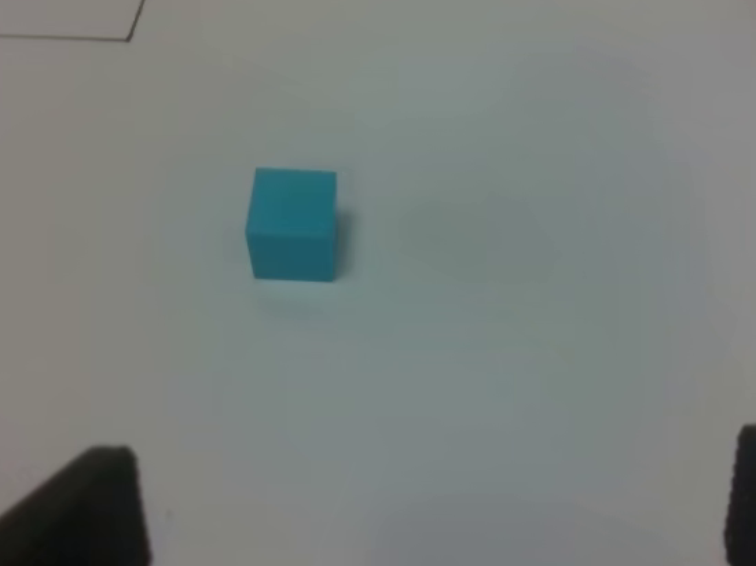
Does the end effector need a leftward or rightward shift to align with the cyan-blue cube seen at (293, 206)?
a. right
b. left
b
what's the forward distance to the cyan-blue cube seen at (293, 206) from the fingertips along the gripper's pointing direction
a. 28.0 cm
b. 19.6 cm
a
